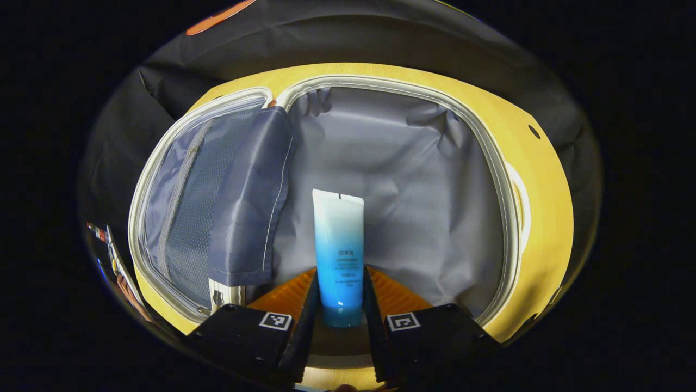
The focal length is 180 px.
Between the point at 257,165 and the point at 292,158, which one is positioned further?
the point at 292,158

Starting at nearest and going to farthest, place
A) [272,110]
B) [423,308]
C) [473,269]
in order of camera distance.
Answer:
[423,308] → [473,269] → [272,110]

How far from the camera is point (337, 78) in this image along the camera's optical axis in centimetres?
16.0

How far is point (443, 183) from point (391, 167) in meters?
0.064

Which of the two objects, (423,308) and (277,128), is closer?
(423,308)

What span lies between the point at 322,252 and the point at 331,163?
11.2 centimetres

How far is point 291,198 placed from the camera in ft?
0.534

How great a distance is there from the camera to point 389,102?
178 mm

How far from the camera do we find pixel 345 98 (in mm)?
184

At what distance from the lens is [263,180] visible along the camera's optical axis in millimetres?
124

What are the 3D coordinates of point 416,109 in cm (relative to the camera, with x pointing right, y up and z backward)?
(8.6, 12.5, -17.6)

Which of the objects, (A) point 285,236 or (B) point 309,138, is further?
(B) point 309,138

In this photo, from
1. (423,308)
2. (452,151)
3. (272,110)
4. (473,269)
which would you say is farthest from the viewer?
(452,151)

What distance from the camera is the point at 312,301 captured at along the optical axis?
96 mm

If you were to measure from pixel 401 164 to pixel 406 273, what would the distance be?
0.129 metres

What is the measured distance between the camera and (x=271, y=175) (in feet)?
0.438

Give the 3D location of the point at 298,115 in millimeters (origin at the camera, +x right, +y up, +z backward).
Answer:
(-58, 113, -179)

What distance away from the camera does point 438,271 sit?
140 mm

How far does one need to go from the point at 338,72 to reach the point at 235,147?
1.004ft

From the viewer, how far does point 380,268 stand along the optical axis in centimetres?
14.6

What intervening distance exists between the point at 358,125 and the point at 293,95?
9.2 cm

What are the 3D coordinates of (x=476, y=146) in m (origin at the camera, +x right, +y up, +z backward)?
(0.135, 0.062, -0.138)

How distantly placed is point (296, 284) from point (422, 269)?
0.113m
